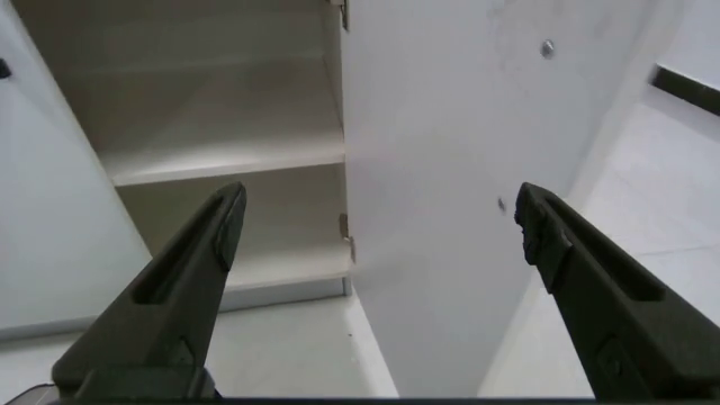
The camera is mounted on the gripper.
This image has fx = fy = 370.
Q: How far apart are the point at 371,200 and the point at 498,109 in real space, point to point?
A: Going straight from the point at 371,200 to the point at 498,109 covers 30.3 centimeters.
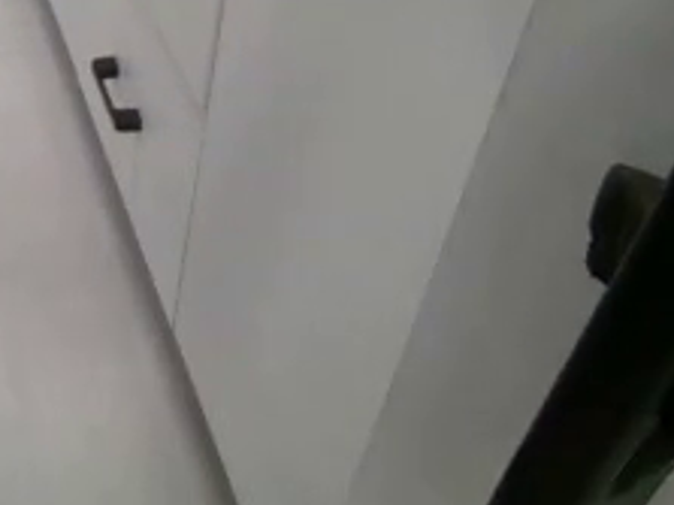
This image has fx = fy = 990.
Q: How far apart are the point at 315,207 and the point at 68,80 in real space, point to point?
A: Going straight from the point at 315,207 to the point at 68,80 covers 77.4 centimeters.
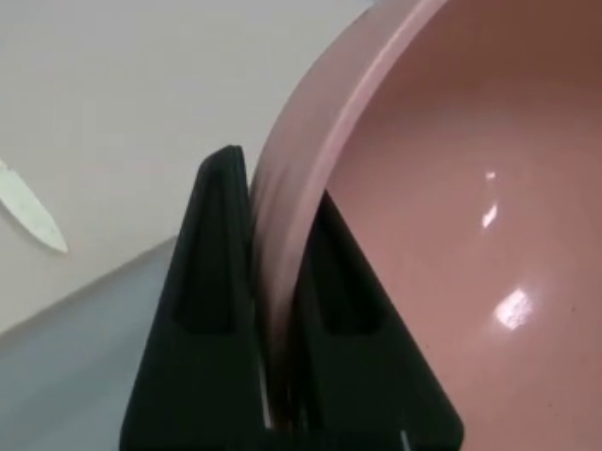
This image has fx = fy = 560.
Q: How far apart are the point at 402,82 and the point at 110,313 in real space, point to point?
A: Going straight from the point at 402,82 to the point at 110,313 covers 44.9 centimeters.
